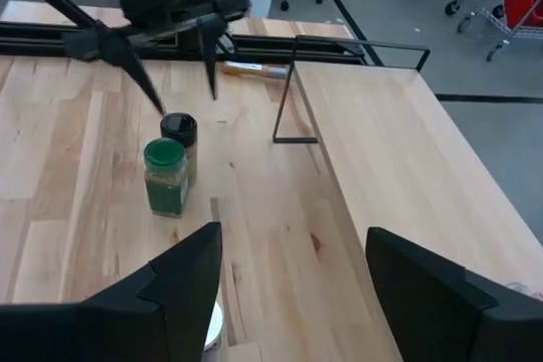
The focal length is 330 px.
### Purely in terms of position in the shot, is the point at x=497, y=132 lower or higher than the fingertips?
Higher

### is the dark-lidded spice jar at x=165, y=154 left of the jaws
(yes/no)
Yes

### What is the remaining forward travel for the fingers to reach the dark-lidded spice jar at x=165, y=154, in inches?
10.1

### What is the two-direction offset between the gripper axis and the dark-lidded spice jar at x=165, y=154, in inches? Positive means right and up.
-4.8, -1.6

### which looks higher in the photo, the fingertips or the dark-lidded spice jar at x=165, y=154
The dark-lidded spice jar at x=165, y=154

